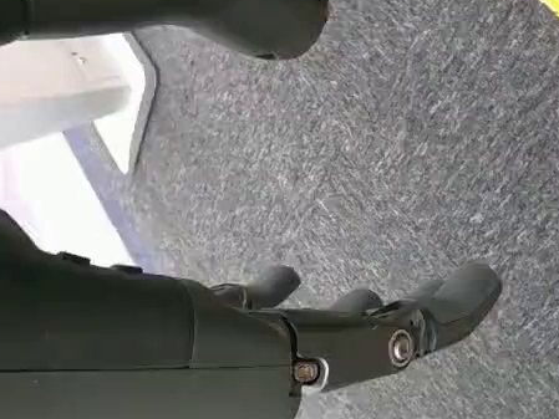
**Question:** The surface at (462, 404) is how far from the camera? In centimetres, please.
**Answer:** Roughly 70.5 cm from the viewpoint.

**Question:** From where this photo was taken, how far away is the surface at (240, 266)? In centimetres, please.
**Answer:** About 106.7 cm.

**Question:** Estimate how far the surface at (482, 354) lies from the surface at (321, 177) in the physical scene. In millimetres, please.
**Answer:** ~349 mm

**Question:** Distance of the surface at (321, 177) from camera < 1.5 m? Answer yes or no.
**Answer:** yes

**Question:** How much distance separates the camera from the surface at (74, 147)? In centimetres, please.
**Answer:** The depth is 157.7 cm.

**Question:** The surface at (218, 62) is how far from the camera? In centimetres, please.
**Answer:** 97.0 cm from the camera.

